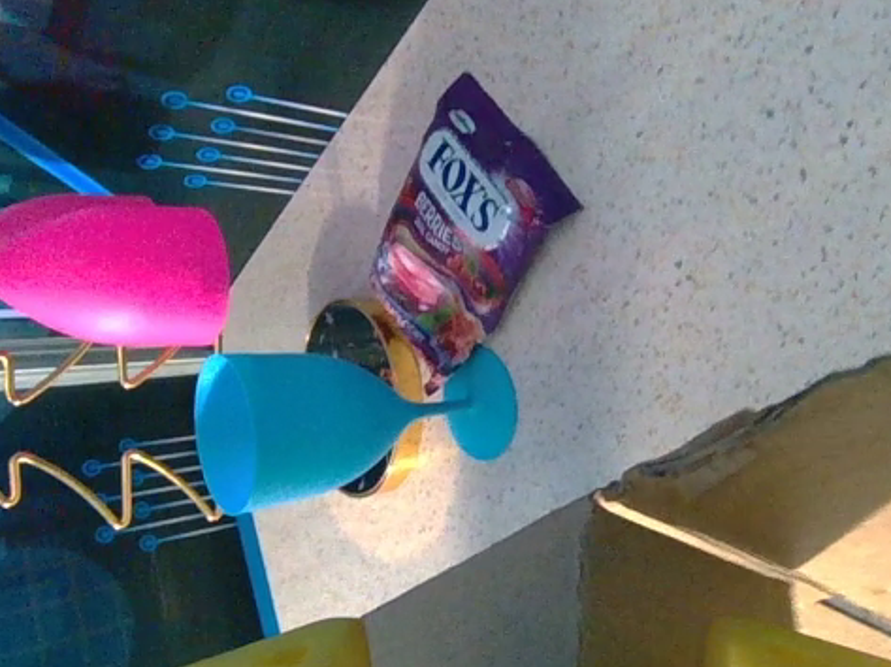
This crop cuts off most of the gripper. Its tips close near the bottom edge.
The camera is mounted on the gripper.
<question>How far apart are the fingertips and the purple snack packet at (x=479, y=202)?</question>
<answer>0.353 m</answer>
